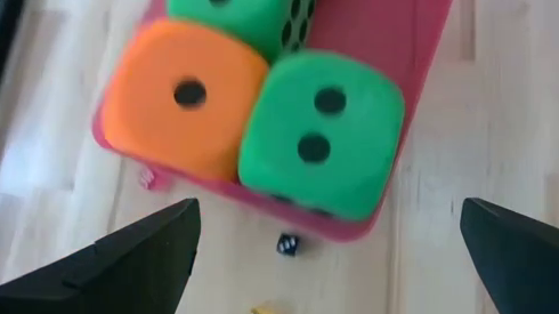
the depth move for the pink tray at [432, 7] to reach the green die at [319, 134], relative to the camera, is closer
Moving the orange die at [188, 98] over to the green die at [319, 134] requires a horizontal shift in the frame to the right.
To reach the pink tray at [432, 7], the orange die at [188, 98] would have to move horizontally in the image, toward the right.
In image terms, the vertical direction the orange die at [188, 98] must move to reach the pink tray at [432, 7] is up.
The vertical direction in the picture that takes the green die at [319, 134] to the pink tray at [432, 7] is up.
